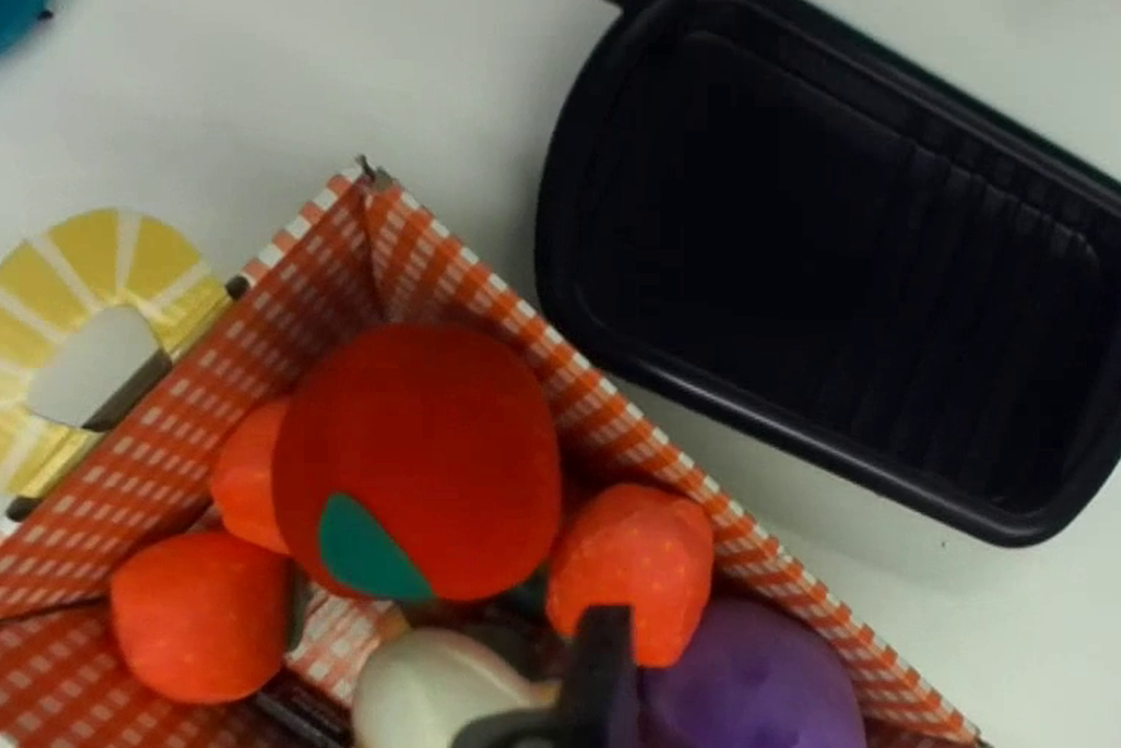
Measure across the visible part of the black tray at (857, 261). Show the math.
True size ≈ 15.2 cm
Edge pixels: (769, 443), (937, 78)
Size in pixels = √((937 − 769)² + (443 − 78)²) = 402 px
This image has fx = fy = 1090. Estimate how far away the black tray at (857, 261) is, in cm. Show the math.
Depth = focal length × true size / size in pixels = 1090 × 15.2 / 402 = 41.2 cm
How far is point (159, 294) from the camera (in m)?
0.270
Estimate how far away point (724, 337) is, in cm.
42.1
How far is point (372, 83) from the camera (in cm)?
38.8
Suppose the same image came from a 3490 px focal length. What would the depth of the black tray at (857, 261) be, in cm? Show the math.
Depth = focal length × true size / size in pixels = 3490 × 15.2 / 402 = 132.0 cm
